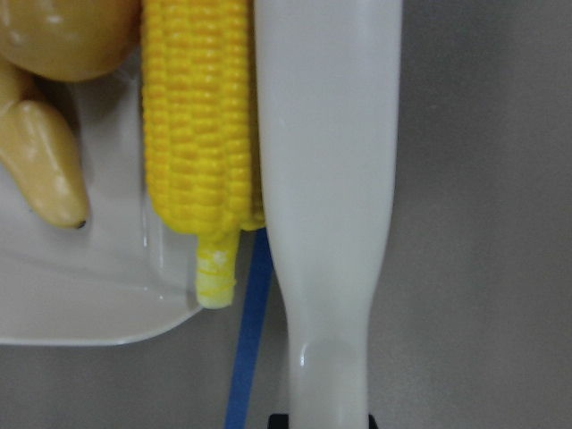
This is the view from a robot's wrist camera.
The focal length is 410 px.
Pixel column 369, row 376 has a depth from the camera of 0.20 metres.
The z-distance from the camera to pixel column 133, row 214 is 0.18 metres.
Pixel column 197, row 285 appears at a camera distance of 0.15 metres.
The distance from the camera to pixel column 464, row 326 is 0.19 metres.
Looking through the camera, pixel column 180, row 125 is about 0.12 metres away.
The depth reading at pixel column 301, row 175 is 0.11 metres.
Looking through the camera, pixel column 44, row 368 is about 0.21 metres away.
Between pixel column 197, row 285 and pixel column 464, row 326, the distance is 0.12 metres.
